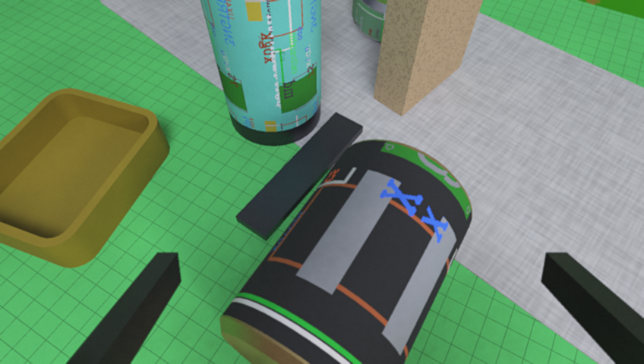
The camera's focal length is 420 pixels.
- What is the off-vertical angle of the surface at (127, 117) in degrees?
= 0
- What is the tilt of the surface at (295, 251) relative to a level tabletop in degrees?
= 31
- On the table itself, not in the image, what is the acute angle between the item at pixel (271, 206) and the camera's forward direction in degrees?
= 36
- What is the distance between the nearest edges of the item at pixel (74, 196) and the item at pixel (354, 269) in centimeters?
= 10
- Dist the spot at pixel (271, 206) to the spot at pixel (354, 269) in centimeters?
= 10
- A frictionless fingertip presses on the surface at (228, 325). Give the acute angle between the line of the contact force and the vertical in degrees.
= 63
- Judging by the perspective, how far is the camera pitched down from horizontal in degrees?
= 56
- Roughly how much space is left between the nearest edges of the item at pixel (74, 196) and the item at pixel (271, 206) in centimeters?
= 7
